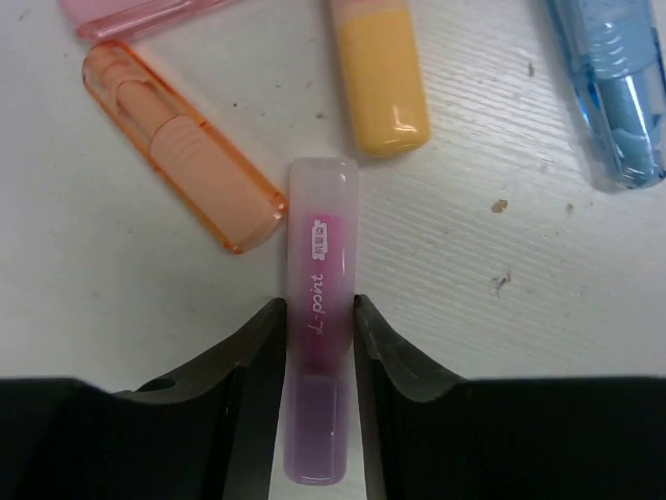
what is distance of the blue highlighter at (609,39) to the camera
I'd estimate 12.3 cm.
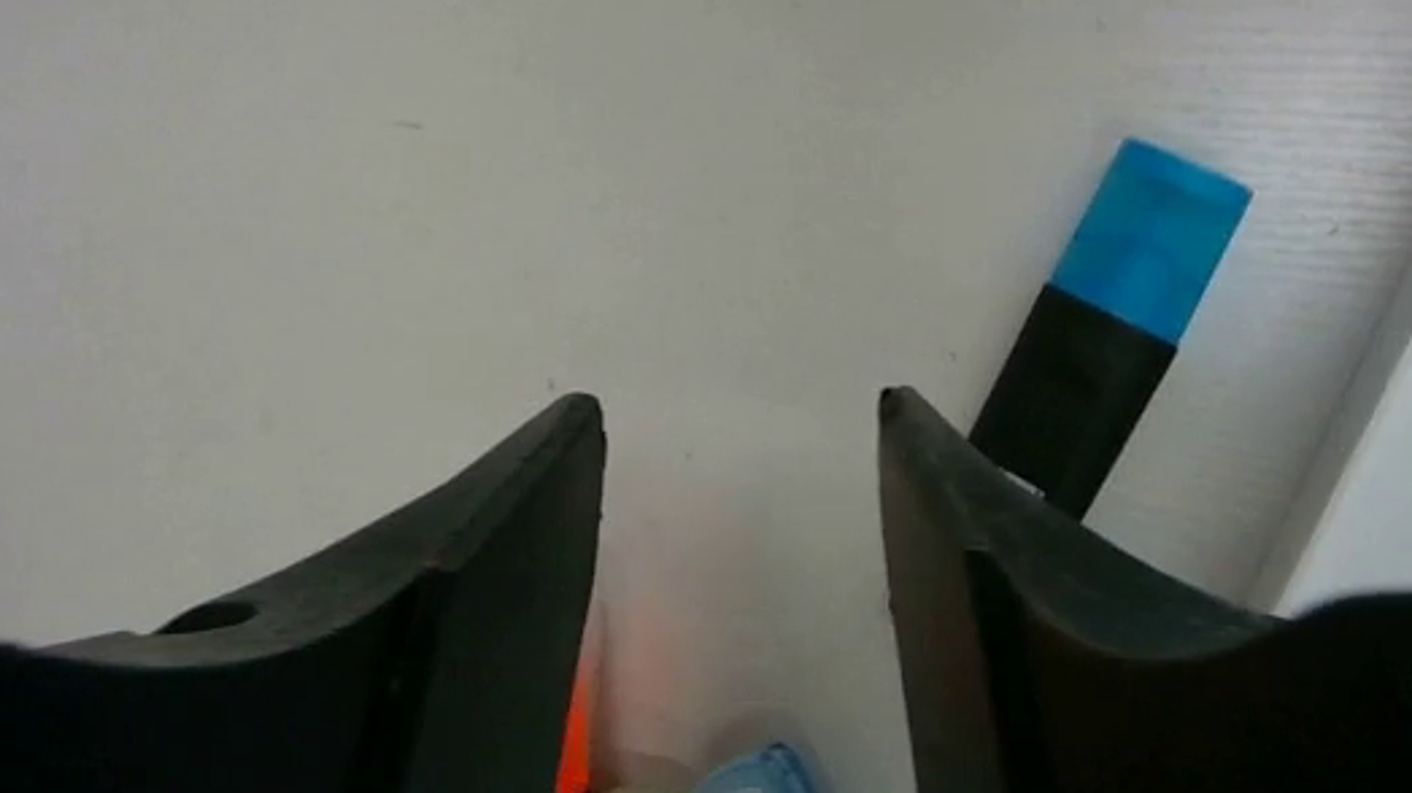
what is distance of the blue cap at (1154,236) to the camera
I'd estimate 19.5 cm.
